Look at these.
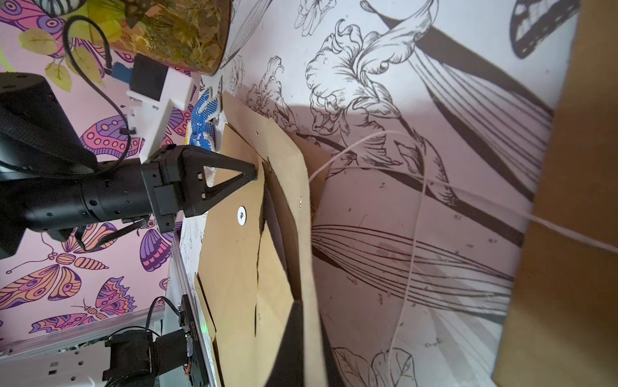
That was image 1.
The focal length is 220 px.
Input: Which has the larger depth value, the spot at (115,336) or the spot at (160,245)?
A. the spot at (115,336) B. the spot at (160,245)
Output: B.
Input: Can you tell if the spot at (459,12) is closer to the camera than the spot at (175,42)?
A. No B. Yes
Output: B.
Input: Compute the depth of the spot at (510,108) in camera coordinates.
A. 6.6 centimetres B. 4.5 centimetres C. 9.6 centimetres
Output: C.
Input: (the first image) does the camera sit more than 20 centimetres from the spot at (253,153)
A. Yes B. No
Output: A.
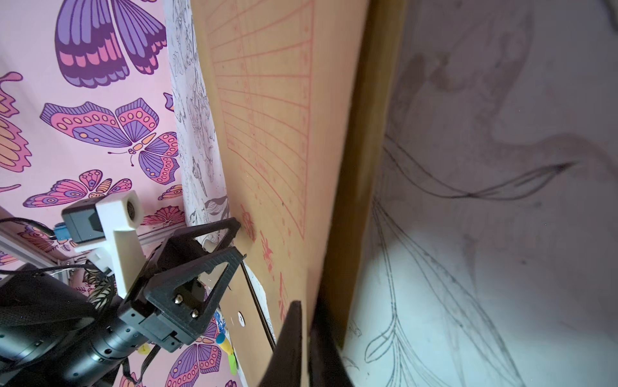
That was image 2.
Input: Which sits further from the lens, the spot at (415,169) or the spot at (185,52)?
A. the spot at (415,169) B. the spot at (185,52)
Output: B.
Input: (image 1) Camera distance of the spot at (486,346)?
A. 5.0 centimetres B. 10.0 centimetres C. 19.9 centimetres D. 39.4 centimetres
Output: B.
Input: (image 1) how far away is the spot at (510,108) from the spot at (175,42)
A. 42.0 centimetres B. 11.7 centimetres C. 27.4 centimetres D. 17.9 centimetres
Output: A.
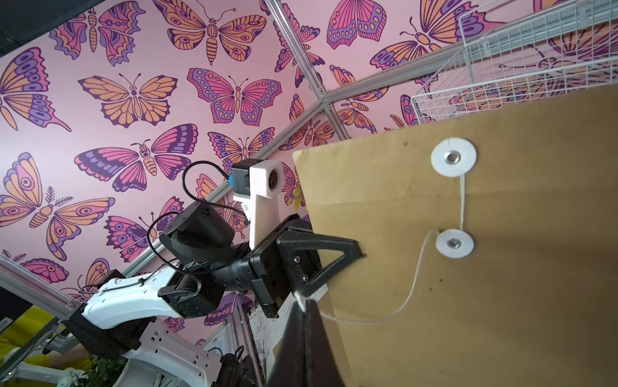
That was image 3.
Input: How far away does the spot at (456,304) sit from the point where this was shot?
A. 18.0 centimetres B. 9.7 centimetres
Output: A.
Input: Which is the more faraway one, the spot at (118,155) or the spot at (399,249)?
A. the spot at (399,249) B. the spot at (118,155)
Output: B.
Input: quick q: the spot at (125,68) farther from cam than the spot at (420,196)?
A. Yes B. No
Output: A.
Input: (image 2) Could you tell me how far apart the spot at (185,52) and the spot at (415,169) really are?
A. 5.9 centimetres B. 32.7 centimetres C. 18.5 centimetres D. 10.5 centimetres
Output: B.
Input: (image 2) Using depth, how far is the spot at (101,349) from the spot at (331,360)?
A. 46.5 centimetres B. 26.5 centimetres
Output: B.
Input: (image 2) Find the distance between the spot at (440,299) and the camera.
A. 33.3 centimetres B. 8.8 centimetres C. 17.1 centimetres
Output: B.
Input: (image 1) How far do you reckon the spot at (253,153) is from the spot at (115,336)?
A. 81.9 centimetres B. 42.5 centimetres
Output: B.
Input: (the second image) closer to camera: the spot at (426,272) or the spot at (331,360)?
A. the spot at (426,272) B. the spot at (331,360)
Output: B.
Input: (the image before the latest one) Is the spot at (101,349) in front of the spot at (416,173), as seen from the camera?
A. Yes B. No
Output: B.
